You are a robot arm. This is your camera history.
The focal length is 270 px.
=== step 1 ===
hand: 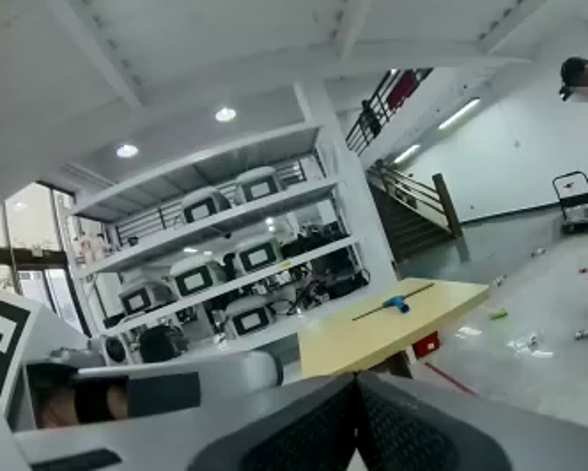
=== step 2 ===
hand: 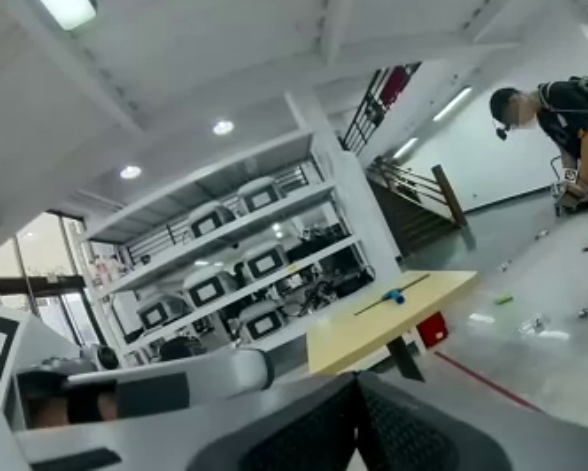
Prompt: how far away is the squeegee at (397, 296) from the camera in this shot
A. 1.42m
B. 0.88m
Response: B. 0.88m

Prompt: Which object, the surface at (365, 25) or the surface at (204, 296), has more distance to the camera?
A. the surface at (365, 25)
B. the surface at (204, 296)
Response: A. the surface at (365, 25)

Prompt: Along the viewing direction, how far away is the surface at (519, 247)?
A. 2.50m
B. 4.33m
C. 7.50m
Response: A. 2.50m

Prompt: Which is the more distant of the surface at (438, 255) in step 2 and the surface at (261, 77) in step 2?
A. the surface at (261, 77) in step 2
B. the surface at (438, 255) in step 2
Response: B. the surface at (438, 255) in step 2

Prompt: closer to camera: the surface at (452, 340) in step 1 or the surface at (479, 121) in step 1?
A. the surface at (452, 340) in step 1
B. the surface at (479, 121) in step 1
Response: A. the surface at (452, 340) in step 1

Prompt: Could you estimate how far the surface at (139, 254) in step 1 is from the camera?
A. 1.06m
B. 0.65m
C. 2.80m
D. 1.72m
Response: D. 1.72m

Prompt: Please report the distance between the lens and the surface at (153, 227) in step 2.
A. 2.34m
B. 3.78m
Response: A. 2.34m

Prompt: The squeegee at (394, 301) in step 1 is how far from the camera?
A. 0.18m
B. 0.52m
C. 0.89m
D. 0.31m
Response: C. 0.89m

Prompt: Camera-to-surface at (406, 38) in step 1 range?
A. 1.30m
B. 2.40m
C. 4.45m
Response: B. 2.40m

